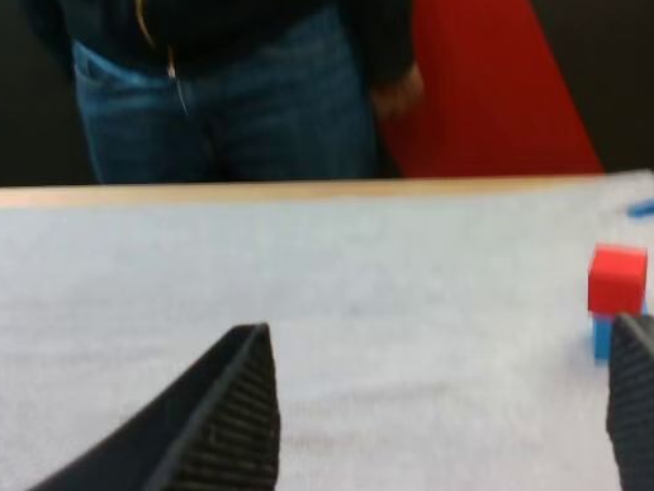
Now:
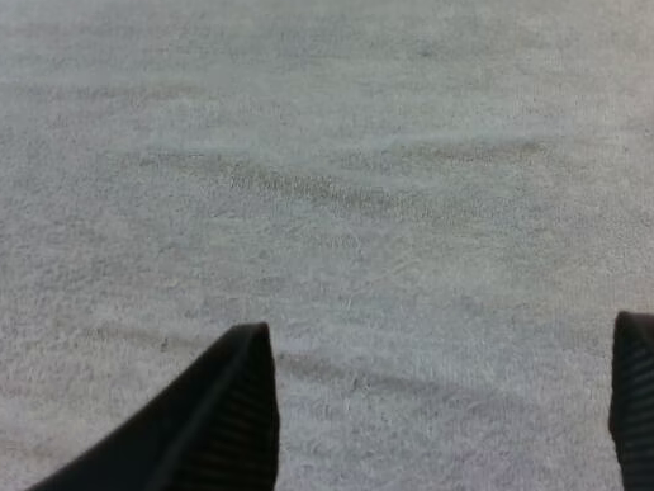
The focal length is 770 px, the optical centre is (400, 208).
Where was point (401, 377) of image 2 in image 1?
out of view
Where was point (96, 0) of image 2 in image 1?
[72, 274]
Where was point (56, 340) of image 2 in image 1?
out of view
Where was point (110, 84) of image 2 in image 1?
[88, 349]
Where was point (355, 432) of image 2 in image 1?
out of view
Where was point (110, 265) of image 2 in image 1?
out of view
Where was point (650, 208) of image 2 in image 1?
[534, 437]
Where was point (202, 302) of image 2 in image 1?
out of view
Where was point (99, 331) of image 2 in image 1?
out of view
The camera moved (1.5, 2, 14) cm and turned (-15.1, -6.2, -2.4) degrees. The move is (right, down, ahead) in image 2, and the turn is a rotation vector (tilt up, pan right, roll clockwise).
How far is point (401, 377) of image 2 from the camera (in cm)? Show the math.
In image 1: out of view, so can't triangulate
Estimated depth ≈ 37.2 cm
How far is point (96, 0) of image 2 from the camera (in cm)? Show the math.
In image 1: (72, 274)
Lens distortion: small
Without the rotation = (72, 274) rotated by (15.1, 6.2, 2.4) degrees = (165, 59)
Shift in x = 165 - 96 = 69 px
Pixels from centre = 165 - 400 = -235 px
Depth = (focal length × move right - pixels from centre × move ahead) / shift = (770 × 1.5 - (-235) × 14) / 69 = (1155 - (-3290)) / 69 = 4445 / 69 = 64.4 cm
